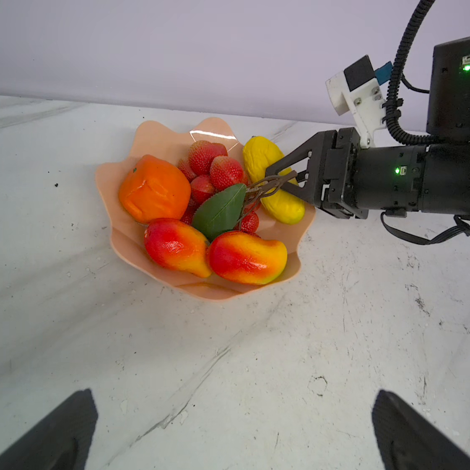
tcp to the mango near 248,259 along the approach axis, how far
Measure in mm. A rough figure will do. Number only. 180
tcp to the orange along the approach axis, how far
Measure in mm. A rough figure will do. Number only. 224
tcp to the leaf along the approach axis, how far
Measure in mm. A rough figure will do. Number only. 222
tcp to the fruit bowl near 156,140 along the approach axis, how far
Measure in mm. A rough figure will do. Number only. 323
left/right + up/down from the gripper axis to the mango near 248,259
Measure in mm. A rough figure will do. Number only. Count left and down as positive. [-13, 45]
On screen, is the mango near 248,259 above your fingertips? yes
